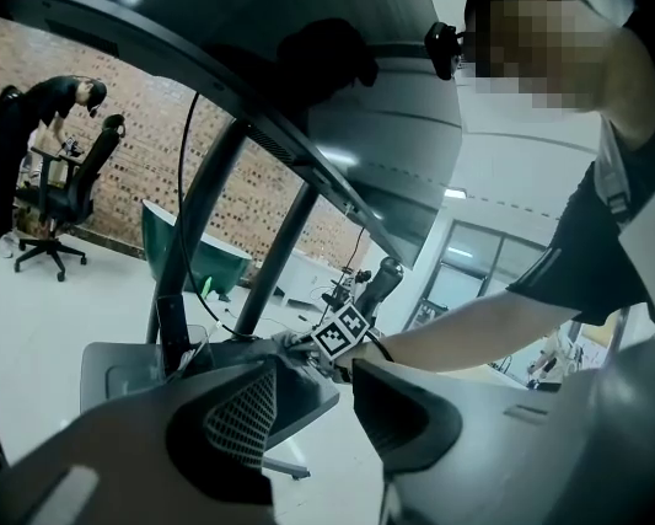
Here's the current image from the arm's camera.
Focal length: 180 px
Comparing how far point <456, 272> and point <263, 178> are from the camera, the farther is point <456, 272>.
From the lens, point <305, 316> is about 2.5 m away.
A string stretched from point <456, 272> to point <418, 122> would measure 3.5 m.
In this image, the depth of point <430, 301> is roughly 3.2 m.
Of point <266, 196> and point <418, 122>, the shallower in depth is point <418, 122>.
The photo places point <304, 256> at a depth of 2.5 m.
